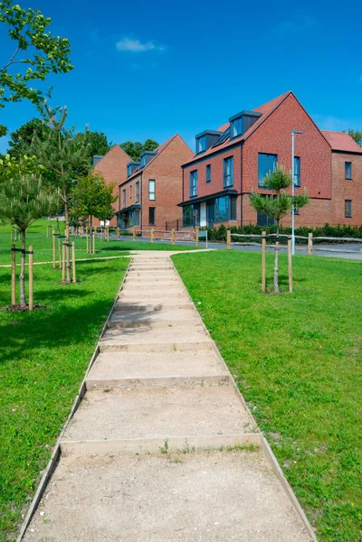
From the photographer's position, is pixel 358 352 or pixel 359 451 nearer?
pixel 359 451

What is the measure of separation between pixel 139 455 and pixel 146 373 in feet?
6.00

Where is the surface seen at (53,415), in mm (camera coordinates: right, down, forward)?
(-1353, 1545, 4812)

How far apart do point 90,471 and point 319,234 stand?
32.8 m

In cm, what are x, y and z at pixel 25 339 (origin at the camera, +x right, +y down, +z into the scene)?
(-255, 112, 744)

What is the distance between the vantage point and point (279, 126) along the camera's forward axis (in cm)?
3634

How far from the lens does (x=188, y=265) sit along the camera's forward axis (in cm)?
1648

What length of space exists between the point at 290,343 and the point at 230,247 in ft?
70.5

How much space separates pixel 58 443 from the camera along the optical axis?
4.25 m

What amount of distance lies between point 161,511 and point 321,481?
1313 millimetres

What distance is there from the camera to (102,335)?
785 centimetres

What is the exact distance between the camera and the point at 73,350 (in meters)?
6.93

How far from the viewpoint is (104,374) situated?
19.8 ft

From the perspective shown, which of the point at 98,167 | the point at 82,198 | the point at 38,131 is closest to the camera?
the point at 38,131

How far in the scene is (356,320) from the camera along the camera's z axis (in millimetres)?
8500

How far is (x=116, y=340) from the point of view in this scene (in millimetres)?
7512

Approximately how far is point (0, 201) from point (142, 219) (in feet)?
133

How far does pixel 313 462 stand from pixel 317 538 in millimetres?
883

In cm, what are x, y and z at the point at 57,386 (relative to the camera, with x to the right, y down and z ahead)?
(-152, 142, 557)

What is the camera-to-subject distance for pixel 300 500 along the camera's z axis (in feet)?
11.4

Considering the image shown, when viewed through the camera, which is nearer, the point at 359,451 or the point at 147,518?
the point at 147,518

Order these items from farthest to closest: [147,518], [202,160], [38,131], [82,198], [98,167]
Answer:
[98,167]
[202,160]
[82,198]
[38,131]
[147,518]

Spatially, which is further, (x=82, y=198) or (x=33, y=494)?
(x=82, y=198)
